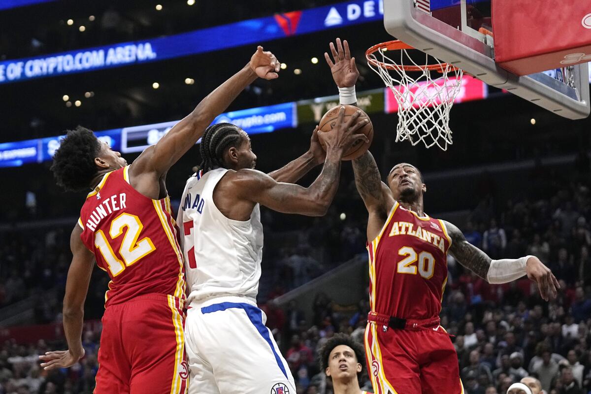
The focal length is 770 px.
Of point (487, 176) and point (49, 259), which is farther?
point (49, 259)

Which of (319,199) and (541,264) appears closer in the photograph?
(319,199)

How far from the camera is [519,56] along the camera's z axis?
15.3ft

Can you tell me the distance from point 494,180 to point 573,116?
12.6 metres

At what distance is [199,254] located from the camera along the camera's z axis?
3719mm

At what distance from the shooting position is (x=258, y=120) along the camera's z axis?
1844 centimetres

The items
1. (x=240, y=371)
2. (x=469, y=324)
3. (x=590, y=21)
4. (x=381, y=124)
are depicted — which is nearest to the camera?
(x=240, y=371)

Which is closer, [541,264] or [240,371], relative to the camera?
[240,371]

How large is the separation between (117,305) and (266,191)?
2.95 feet

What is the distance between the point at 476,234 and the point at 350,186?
16.4 ft

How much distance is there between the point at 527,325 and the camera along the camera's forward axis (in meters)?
10.3

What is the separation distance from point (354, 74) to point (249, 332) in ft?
5.50

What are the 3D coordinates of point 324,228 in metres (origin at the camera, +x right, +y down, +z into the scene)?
(0.67, 0.73, 17.91)

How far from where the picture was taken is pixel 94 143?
4.04 meters

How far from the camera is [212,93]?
12.1ft

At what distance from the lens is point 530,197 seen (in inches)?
668

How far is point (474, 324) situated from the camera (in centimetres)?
1149

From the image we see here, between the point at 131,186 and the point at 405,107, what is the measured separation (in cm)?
250

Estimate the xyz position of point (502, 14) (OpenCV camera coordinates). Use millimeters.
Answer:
(1291, -1140, 4797)

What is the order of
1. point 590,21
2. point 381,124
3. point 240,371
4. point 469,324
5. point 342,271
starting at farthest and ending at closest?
point 381,124 → point 342,271 → point 469,324 → point 590,21 → point 240,371

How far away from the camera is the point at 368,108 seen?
16.8 m

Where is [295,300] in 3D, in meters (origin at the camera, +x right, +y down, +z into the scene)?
(0.00, 2.07, 15.43)

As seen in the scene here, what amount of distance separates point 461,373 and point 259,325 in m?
6.84
